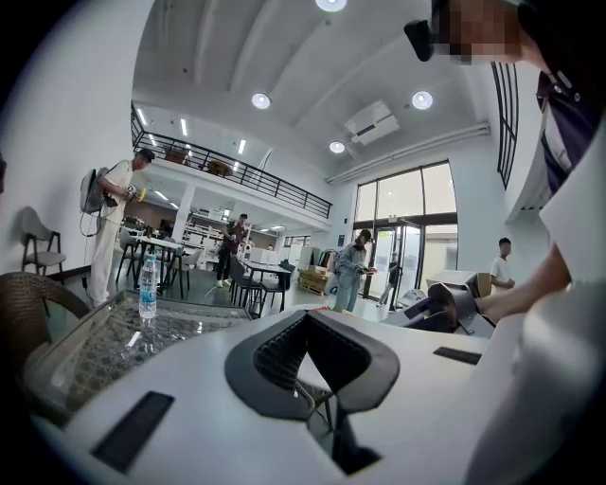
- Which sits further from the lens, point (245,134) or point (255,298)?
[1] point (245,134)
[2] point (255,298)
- [1]
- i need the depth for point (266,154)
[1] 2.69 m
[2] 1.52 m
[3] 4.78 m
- [3]
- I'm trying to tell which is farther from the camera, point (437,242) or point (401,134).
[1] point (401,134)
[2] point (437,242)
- [1]
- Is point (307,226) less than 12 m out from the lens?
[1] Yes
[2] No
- [1]
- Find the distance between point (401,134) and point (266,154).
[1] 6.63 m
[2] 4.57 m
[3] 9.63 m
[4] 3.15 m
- [2]
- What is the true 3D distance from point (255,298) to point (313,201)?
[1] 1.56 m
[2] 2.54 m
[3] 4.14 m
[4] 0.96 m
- [3]
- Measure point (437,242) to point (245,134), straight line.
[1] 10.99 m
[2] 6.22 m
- [2]
